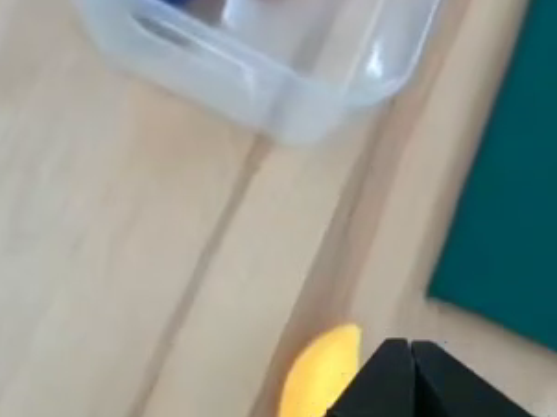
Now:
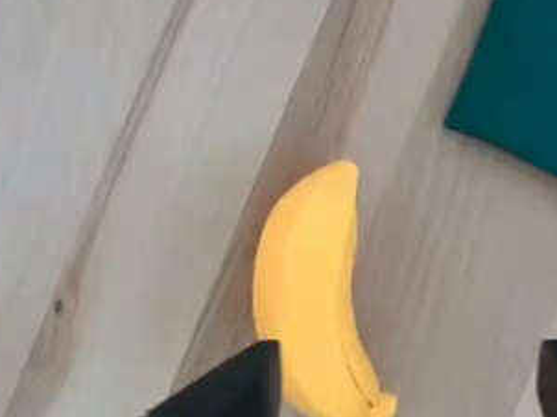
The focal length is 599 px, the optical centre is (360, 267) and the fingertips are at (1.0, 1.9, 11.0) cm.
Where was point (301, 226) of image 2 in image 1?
[316, 376]
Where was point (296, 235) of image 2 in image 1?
[312, 383]
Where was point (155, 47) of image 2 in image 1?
[206, 243]
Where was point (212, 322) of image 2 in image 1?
out of view
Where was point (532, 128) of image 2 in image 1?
[496, 295]
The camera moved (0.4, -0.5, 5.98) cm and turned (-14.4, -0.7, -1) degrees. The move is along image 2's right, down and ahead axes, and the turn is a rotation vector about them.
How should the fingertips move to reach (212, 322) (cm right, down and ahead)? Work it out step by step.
In image 1: out of view, so can't triangulate
Estimated depth ≈ 22.0 cm
Right of the camera = (x - centre x) · depth / focal length = (212 - 360) · 22.0 / 599 = -5.4 cm
Down from the camera = (y - centre y) · depth / focal length = (322 - 267) · 22.0 / 599 = 2.0 cm
From the fingertips = (right, down, depth) - fingertips = (-5.4, 2.0, 22.0) - (1.0, 1.9, 11.0) = (-6.4, 0.1, 11.0) cm
If I closed now, would that point be between the fingertips? no
